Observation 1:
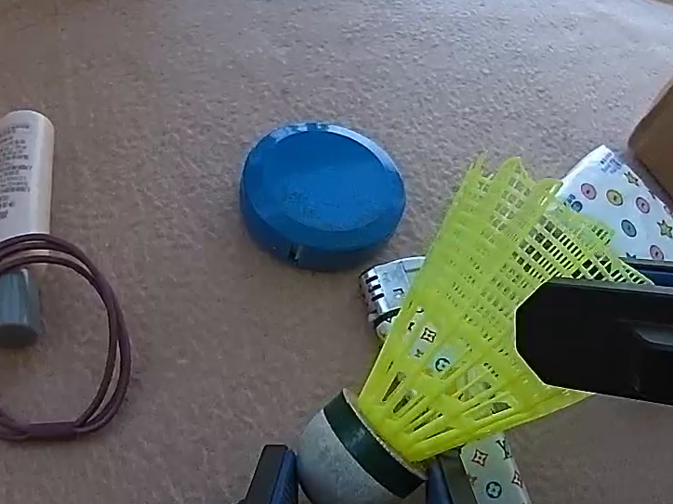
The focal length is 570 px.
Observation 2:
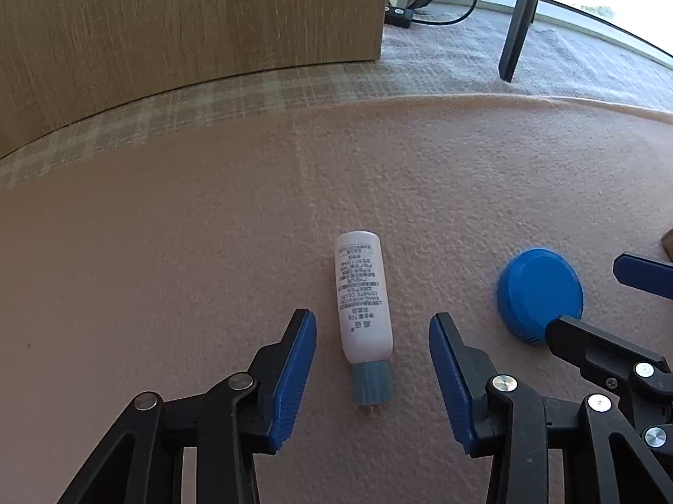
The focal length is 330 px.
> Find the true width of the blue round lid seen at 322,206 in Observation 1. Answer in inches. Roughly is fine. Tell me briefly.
2 in wide.
